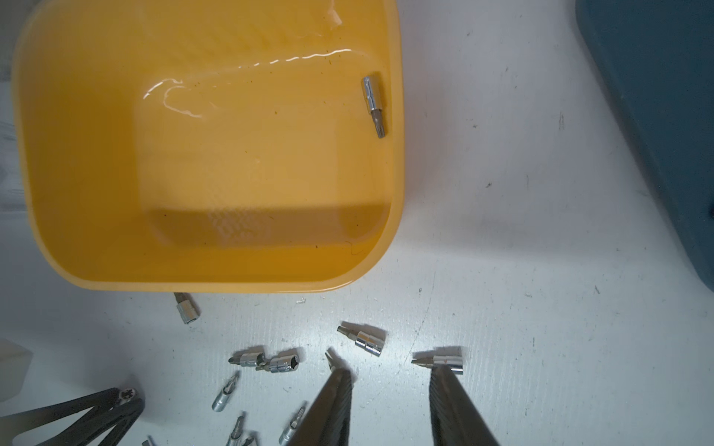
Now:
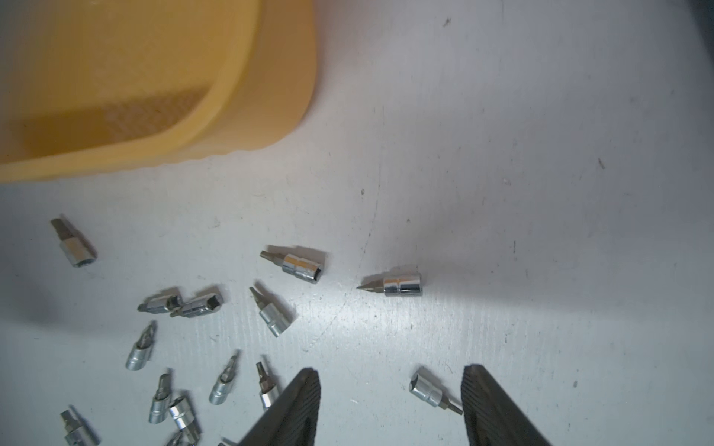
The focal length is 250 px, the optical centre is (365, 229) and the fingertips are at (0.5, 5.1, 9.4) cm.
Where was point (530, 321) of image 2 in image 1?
[545, 400]
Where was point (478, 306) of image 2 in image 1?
[505, 384]
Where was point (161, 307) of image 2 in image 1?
[252, 362]
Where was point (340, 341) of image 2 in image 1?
[391, 402]
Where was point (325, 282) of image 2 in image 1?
[385, 354]
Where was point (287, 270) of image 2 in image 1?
[358, 344]
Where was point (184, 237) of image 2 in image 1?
[274, 308]
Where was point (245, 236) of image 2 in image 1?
[324, 312]
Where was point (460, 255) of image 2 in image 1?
[492, 344]
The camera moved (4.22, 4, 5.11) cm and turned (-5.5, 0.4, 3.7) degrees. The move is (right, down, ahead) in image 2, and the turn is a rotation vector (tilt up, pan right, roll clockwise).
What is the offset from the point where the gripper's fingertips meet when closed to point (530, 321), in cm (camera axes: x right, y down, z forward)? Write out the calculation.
Match in image 1: (545, 400)
Lens distortion: small, but non-square pixels can throw off triangulation
Estimated depth ~ 13.4 cm
Right of the camera ~ 8.8 cm
Down from the camera ~ 4.6 cm
From the fingertips = (right, down, depth) - fingertips = (8.8, 4.6, 13.4) - (0.5, 5.1, 9.4) = (8.3, -0.5, 4.0) cm
Is that point where the fingertips would close? no
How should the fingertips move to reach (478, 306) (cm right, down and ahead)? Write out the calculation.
Match in image 1: (505, 384)
Lens distortion: small, but non-square pixels can throw off triangulation
Estimated depth ~ 13.7 cm
Right of the camera ~ 6.2 cm
Down from the camera ~ 3.9 cm
From the fingertips = (right, down, depth) - fingertips = (6.2, 3.9, 13.7) - (0.5, 5.1, 9.4) = (5.7, -1.2, 4.3) cm
Is that point where the fingertips would close? no
